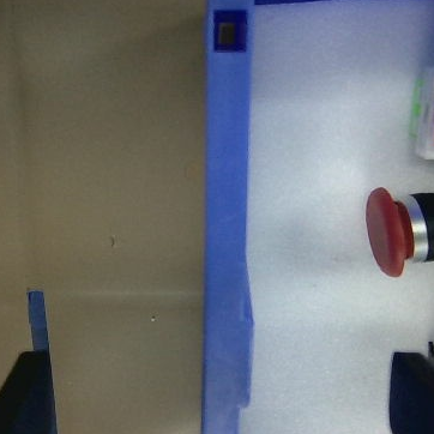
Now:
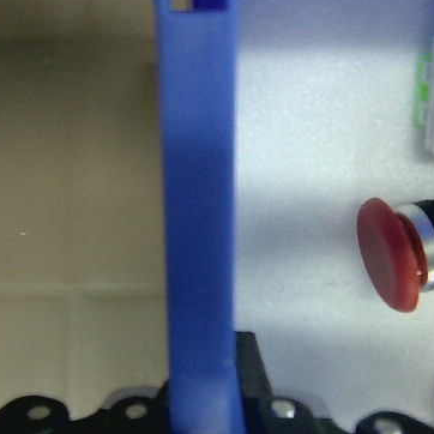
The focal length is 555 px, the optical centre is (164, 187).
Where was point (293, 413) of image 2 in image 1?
on the gripper
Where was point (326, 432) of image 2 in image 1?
on the gripper
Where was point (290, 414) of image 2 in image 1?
on the gripper
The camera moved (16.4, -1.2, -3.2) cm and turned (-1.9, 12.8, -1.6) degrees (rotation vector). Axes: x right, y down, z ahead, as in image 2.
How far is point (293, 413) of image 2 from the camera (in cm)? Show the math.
Match in image 1: it moves with the camera, so can't triangulate
Depth by eye ~ 10.8 cm
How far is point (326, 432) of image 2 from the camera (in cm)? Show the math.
Match in image 1: it moves with the camera, so can't triangulate
Depth by eye ~ 10.4 cm
